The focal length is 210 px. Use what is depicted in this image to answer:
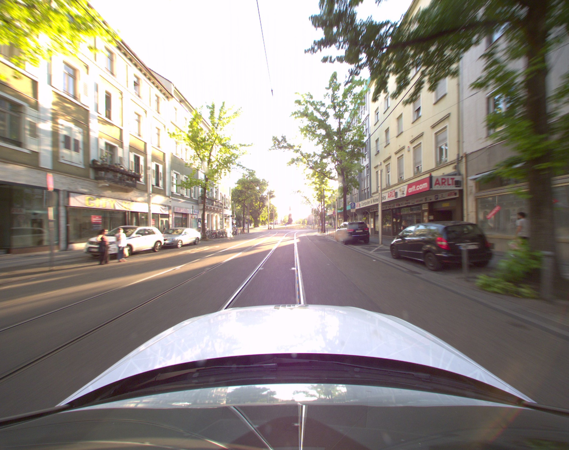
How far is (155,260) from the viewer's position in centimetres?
1007

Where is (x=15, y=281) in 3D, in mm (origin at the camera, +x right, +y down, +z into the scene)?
(-8086, 1692, 6296)

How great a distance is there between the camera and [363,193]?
31.0 meters

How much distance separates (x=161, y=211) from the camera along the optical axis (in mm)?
21264

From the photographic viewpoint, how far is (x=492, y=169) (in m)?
5.65

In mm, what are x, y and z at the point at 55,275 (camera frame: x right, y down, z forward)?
(-7791, 1694, 7108)

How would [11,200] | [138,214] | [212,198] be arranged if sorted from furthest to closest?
[212,198] > [138,214] > [11,200]

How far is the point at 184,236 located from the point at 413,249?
15.4 meters

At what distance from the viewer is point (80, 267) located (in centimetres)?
832

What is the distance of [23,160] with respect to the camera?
10748mm

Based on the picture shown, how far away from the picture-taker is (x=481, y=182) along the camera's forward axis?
19.3 ft

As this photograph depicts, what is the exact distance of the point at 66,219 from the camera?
1254 centimetres

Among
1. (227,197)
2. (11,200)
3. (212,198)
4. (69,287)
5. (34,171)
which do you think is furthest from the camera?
(227,197)

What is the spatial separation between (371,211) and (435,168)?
1217 cm

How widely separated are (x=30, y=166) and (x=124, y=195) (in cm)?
615

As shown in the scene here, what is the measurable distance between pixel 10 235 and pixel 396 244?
20.5 metres

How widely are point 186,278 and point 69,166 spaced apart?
13.2 meters

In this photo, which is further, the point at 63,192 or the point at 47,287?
the point at 63,192

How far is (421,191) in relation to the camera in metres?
12.7

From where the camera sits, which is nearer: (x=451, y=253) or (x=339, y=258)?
(x=451, y=253)

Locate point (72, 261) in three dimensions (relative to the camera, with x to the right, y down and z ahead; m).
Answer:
(-9.65, 1.68, 9.54)

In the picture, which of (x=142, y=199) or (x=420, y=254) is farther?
(x=142, y=199)

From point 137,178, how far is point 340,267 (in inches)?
704
